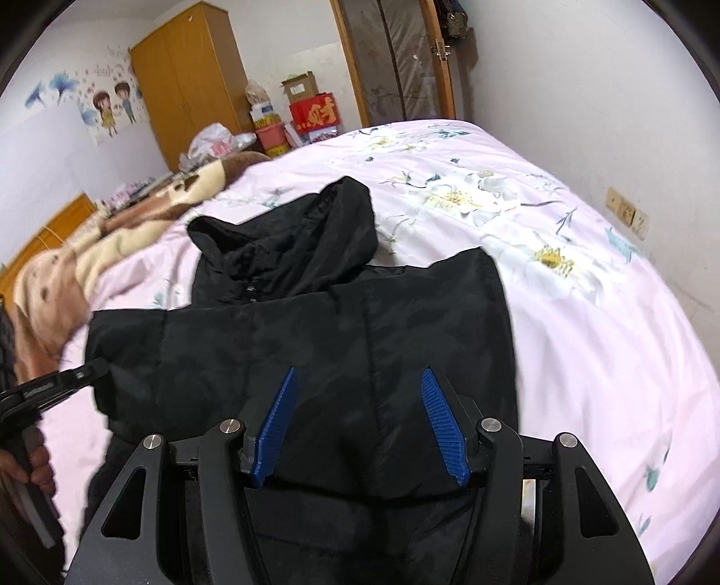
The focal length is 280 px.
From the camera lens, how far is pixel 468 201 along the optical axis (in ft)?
1.24

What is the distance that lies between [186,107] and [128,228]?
170.9 cm

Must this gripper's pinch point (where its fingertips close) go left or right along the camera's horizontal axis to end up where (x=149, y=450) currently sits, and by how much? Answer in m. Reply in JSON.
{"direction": "left", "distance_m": 0.063}

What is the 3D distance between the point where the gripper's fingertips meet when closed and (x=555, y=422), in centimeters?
16.5

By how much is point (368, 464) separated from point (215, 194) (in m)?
1.00

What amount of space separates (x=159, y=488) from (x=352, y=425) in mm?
144

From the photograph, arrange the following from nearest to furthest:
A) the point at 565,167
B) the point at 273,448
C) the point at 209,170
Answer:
the point at 273,448
the point at 209,170
the point at 565,167

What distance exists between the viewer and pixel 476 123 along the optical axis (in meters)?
1.85

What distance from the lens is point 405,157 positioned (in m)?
0.61

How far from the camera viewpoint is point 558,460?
0.05 meters

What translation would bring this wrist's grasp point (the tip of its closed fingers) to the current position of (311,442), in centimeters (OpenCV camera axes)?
(-3.3, 5.9, 4.3)

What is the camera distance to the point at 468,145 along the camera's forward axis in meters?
0.55

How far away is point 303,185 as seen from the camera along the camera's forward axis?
0.63 meters

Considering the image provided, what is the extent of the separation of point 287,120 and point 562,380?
270.0 cm

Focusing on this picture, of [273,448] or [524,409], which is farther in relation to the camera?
[524,409]

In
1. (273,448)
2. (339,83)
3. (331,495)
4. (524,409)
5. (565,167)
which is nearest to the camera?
(273,448)

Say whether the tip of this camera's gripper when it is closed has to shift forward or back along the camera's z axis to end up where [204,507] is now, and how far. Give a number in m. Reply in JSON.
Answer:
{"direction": "back", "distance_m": 0.086}

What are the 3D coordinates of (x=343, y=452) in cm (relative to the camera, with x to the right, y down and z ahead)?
(-1.0, 10.0, 16.8)

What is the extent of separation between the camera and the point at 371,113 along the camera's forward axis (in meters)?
2.28

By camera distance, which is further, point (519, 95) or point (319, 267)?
point (519, 95)

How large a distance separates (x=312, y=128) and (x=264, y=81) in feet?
2.30

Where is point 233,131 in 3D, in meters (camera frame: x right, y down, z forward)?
(-1.002, -1.377, 1.750)

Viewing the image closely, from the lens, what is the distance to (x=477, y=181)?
0.40 metres

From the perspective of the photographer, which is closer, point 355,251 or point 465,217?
point 355,251

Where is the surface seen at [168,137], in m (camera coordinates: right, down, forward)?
(-1.648, -1.434, 1.649)

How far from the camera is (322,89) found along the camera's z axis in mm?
1937

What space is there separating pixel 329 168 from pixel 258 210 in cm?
25.0
